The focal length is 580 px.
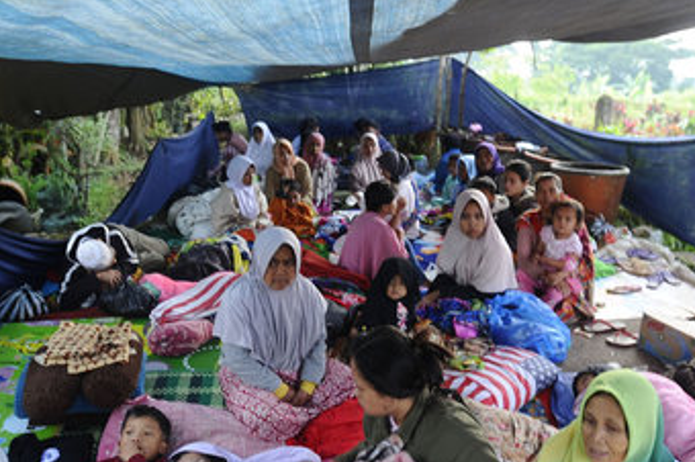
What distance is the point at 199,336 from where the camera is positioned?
3937 millimetres

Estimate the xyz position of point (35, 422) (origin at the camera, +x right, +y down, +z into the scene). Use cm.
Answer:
(-167, 103, 311)

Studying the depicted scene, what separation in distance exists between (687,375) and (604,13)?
7.48 feet

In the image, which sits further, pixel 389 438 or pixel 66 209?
pixel 66 209

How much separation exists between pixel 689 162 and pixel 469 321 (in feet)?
14.0

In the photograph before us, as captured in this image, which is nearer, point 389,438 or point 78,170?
point 389,438

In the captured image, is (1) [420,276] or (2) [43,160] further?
(2) [43,160]

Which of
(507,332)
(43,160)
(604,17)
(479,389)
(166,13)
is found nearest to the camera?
(166,13)

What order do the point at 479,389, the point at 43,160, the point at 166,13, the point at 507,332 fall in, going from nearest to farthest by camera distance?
the point at 166,13 → the point at 479,389 → the point at 507,332 → the point at 43,160

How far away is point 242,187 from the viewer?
5836mm

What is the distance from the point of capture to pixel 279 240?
120 inches

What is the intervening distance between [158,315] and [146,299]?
0.40m

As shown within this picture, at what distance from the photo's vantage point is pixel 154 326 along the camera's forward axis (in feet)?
13.0

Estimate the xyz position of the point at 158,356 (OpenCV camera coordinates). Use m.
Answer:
(-1.27, 0.85, 3.89)

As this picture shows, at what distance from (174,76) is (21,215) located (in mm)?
1880

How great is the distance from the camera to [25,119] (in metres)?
4.77

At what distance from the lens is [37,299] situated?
4376mm

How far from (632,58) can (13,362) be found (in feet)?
107

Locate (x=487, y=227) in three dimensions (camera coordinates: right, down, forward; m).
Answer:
(0.96, -0.02, 3.96)

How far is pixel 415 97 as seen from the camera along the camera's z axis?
379 inches

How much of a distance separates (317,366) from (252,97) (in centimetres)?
670

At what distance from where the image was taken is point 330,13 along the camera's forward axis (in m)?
1.86

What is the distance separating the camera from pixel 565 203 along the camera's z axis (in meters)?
4.29
